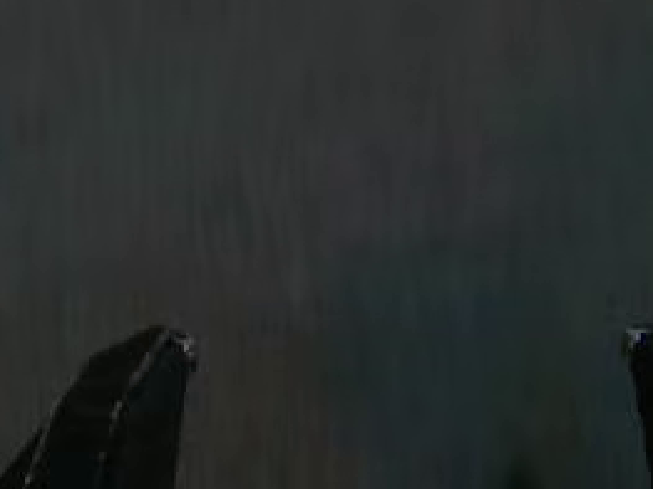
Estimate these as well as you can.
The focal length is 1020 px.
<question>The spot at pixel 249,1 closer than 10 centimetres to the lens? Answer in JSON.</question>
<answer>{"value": false}</answer>
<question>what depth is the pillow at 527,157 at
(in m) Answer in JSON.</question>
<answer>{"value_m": 0.158}</answer>
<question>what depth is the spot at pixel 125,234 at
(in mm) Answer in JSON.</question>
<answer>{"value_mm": 169}</answer>
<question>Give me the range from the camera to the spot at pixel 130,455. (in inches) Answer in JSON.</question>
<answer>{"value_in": 3.4}</answer>
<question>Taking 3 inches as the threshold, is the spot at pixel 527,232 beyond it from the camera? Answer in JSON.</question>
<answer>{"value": true}</answer>
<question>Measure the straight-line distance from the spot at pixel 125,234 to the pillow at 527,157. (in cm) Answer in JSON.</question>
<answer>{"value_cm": 6.7}</answer>
